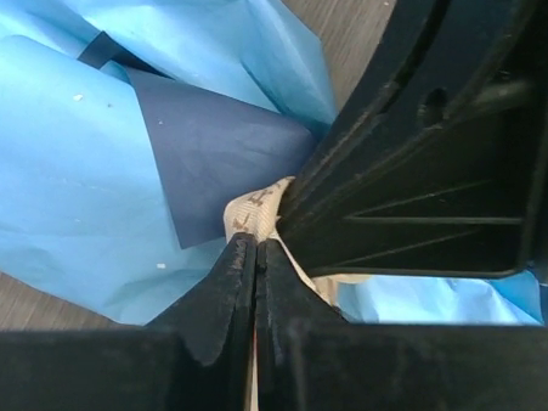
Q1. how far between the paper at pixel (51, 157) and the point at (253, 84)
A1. Looks like 0.081 metres.

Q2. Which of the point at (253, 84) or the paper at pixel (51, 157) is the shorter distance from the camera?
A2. the paper at pixel (51, 157)

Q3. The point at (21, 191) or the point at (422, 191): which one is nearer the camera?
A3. The point at (422, 191) is the nearer one.

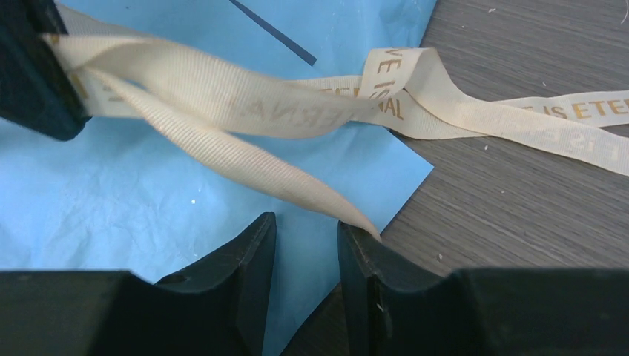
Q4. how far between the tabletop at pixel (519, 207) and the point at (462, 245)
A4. Looks like 0.037 metres.

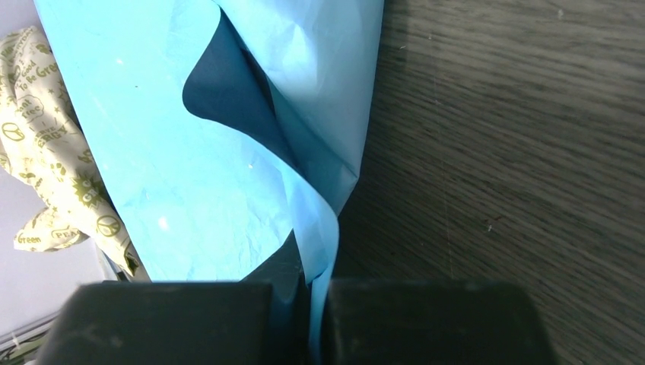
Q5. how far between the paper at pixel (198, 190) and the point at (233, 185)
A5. Looks like 0.024 metres.

